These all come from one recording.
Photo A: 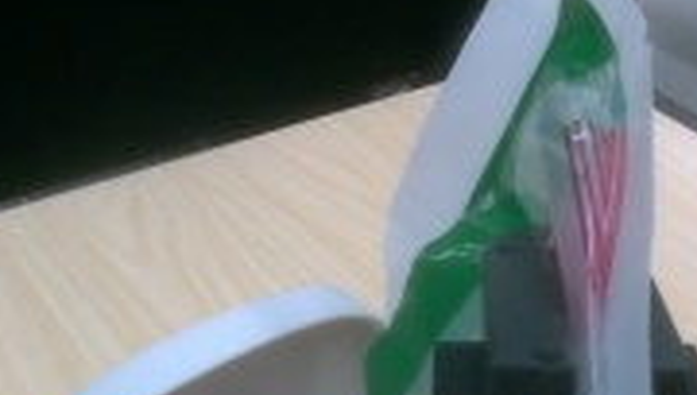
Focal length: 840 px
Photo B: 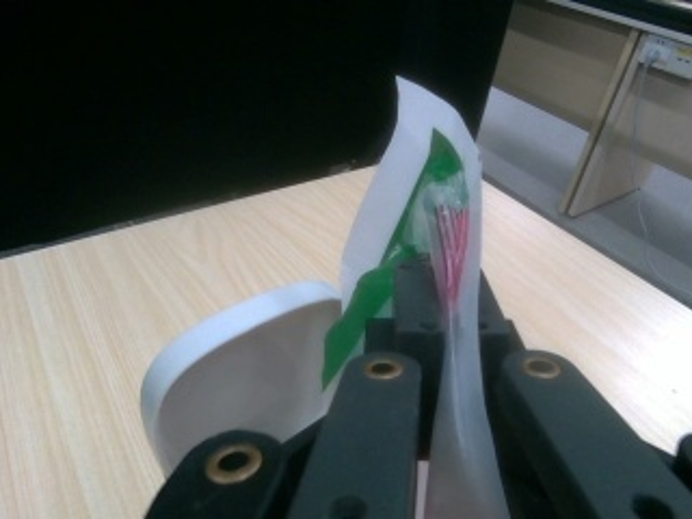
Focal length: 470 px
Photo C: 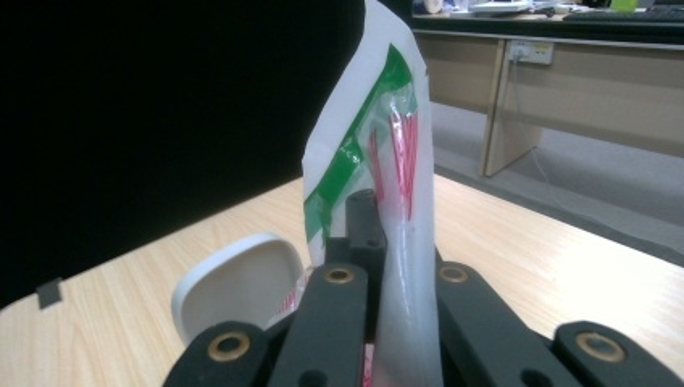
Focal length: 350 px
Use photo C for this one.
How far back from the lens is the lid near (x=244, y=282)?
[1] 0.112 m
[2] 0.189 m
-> 2
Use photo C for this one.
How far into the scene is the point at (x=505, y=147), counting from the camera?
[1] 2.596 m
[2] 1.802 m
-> 2
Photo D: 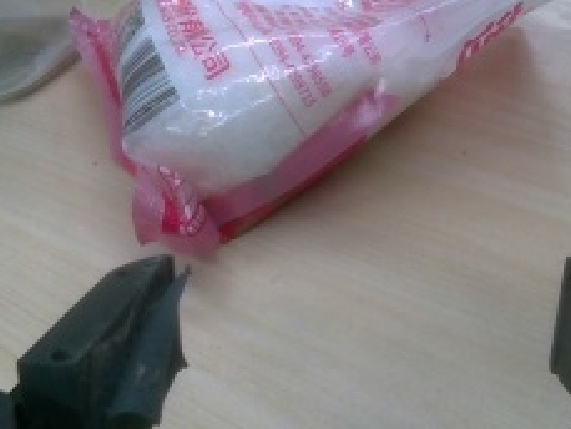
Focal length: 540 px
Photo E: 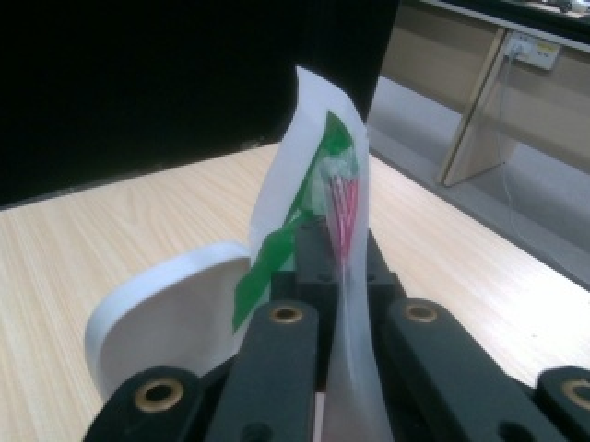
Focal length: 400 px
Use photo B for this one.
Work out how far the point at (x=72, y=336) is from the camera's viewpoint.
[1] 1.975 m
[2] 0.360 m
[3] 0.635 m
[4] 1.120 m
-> 2
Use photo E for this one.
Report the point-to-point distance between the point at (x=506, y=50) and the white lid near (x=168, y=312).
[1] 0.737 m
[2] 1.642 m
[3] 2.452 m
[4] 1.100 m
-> 2
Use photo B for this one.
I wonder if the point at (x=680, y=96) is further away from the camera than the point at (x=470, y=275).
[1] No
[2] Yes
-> 2
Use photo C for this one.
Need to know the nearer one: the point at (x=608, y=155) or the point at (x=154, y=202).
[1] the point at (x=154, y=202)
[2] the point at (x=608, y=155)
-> 1
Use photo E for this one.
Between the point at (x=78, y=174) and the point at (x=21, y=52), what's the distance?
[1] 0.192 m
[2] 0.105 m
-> 1
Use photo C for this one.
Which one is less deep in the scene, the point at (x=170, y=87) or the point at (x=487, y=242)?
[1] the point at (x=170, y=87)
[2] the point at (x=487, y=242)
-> 2
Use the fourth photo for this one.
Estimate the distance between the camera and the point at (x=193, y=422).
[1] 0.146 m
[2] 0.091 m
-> 1
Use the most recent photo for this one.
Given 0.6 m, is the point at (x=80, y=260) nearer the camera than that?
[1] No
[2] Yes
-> 2
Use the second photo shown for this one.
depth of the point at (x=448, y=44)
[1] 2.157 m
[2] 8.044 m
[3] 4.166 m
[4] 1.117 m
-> 4
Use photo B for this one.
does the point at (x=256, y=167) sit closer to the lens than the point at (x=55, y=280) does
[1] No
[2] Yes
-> 1
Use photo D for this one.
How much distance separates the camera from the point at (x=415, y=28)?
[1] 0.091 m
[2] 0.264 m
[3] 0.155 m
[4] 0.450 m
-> 3
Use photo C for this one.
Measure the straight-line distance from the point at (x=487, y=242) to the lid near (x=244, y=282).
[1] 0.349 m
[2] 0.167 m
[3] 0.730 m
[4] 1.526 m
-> 1
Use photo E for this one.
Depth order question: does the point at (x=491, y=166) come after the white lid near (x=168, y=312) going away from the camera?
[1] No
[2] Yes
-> 2
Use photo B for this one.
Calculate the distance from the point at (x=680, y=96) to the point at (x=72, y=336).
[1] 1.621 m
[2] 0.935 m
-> 1
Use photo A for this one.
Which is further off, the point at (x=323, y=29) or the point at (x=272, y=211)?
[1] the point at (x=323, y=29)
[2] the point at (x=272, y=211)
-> 1
